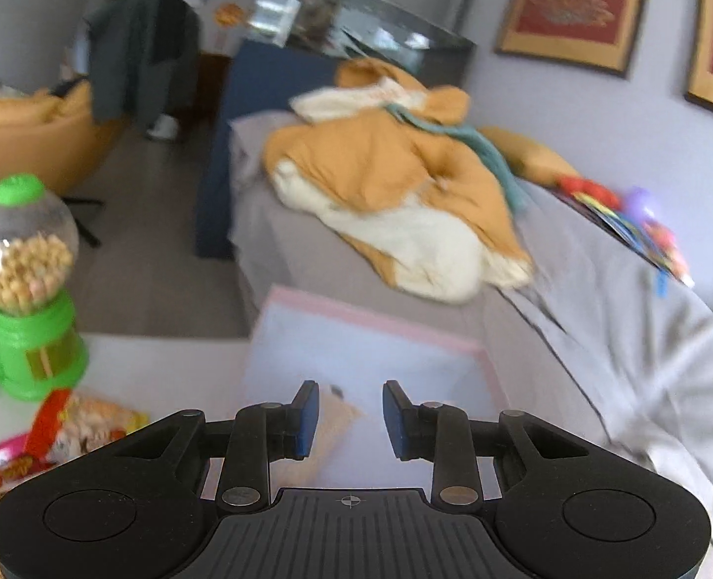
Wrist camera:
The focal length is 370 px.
[request] What depth would a depth sensor at the camera report for the point at (x=287, y=382)? No need to be exact.
[reply] 29 cm
[request] Give me the depth of the point at (x=261, y=288). No need to be exact.
[reply] 89 cm
[request] What depth would a depth sensor at the camera report for the point at (x=228, y=192)? No need to be exact.
[reply] 133 cm
[request] Relative to the camera, is the point at (x=290, y=63) farther off than the point at (x=154, y=417)? Write 1 for yes and 0 for no.
[reply] 1
